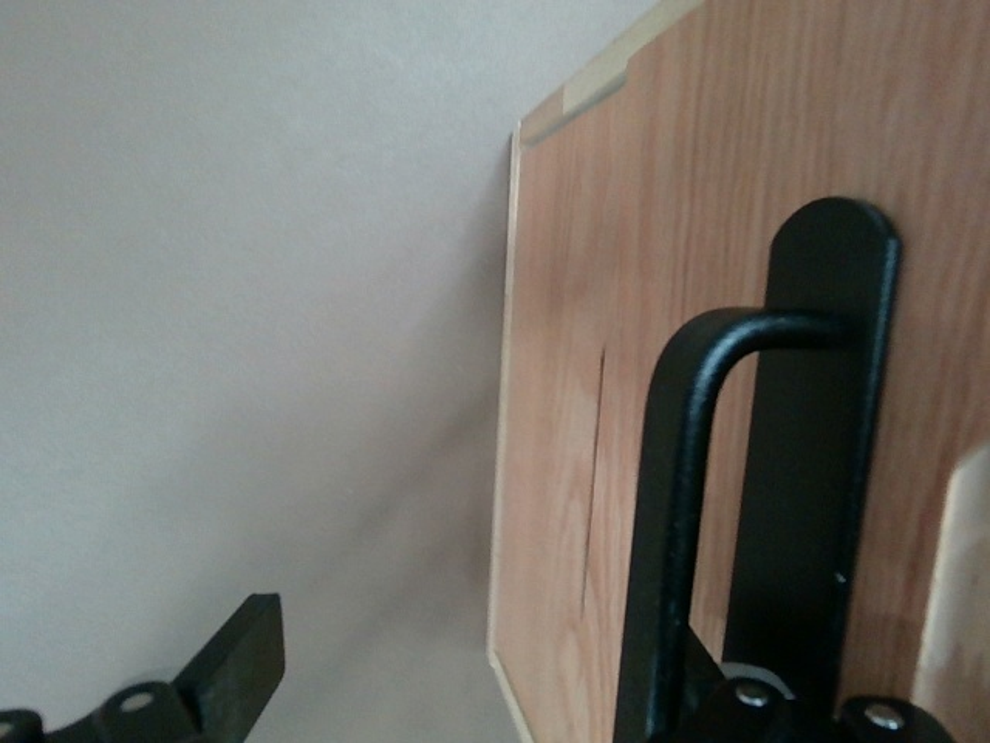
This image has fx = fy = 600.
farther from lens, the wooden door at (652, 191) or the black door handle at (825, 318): the wooden door
